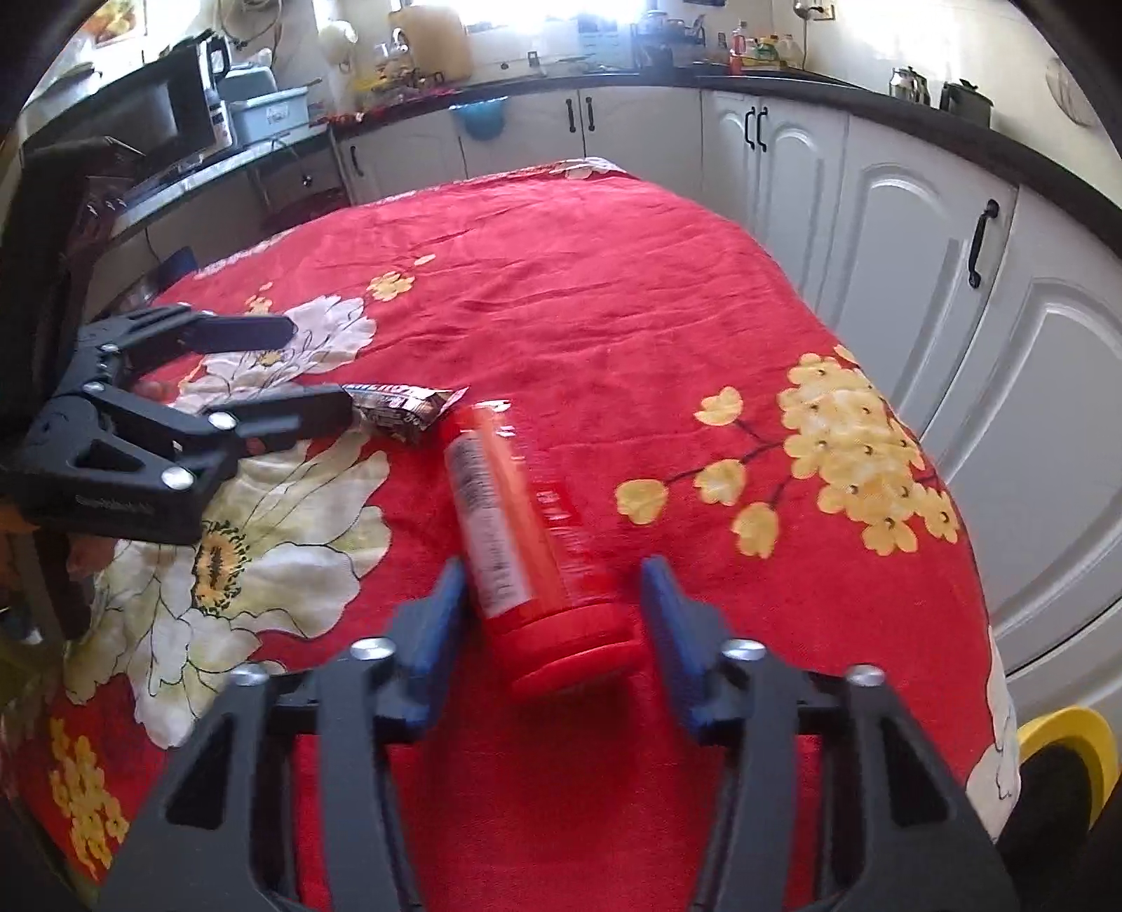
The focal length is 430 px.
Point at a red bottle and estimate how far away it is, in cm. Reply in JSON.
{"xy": [559, 628], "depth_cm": 8.6}
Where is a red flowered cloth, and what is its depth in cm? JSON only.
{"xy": [710, 428], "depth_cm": 14.6}
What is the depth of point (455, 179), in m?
1.218
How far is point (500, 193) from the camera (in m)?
0.385
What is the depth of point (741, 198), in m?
1.001
